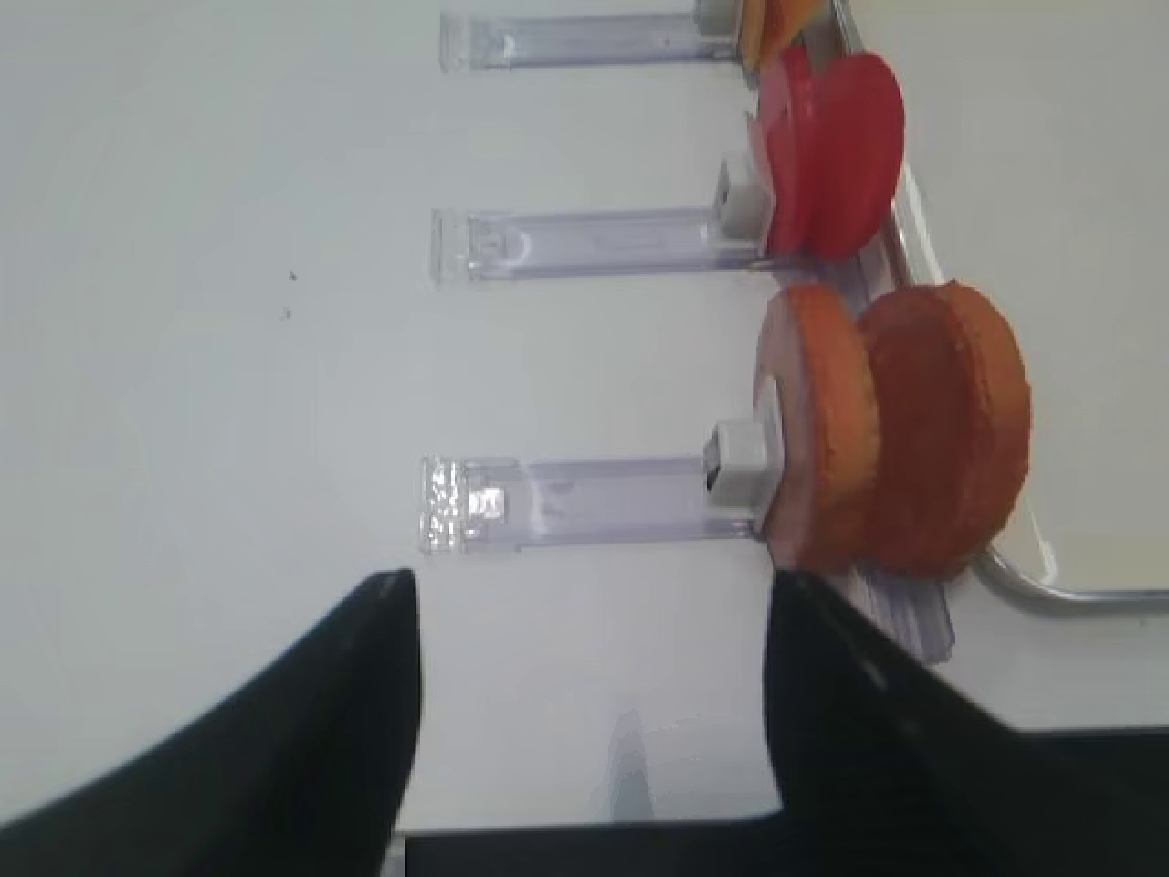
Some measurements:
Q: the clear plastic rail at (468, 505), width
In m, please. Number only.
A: 0.033
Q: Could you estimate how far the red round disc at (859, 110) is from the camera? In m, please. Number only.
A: 0.341
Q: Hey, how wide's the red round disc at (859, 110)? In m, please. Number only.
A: 0.030
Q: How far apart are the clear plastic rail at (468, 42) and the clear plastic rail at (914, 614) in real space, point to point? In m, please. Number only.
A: 0.353
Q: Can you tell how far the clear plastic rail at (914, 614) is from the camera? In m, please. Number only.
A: 0.322
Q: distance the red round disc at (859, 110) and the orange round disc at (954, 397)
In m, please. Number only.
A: 0.132
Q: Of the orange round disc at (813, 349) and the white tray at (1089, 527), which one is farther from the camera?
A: white tray
